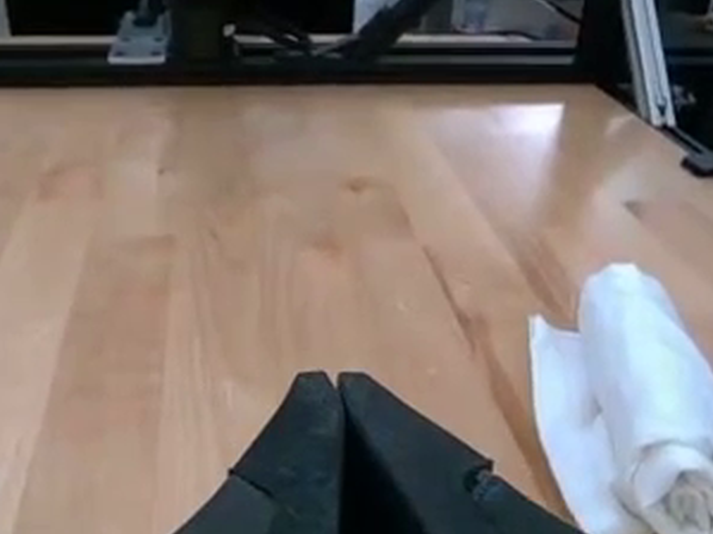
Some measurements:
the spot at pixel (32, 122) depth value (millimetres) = 592
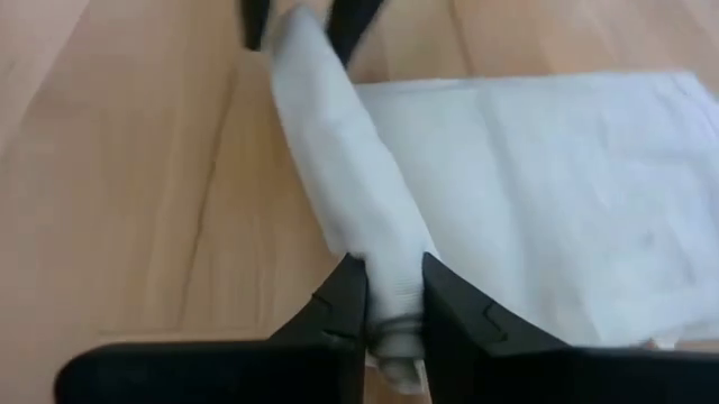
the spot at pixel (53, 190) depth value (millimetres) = 121
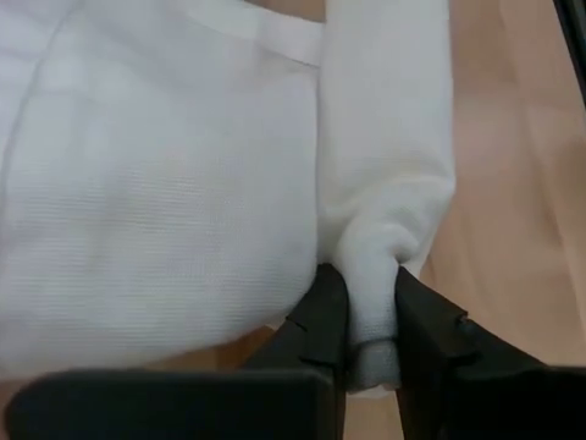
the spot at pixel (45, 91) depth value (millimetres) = 95
